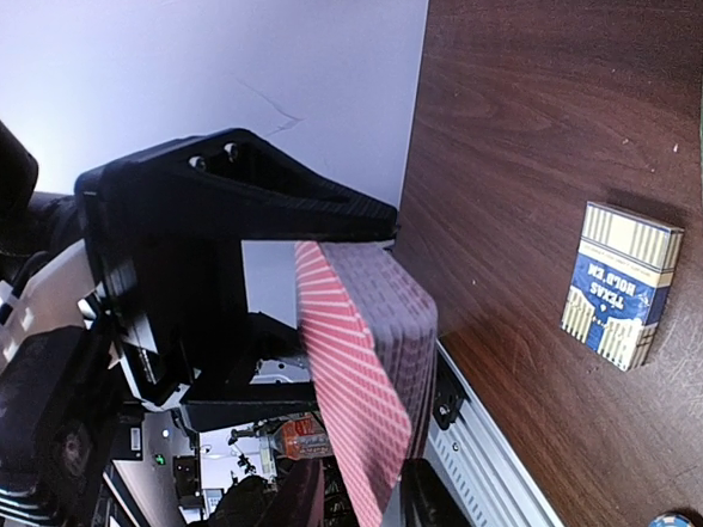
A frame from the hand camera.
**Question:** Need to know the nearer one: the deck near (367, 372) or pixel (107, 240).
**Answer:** the deck near (367, 372)

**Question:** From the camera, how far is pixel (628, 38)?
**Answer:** ~0.192 m

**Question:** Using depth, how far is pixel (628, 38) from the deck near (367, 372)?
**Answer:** ~0.265 m

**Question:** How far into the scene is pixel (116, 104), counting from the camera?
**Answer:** ~0.452 m

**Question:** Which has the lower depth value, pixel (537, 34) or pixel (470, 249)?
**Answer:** pixel (537, 34)

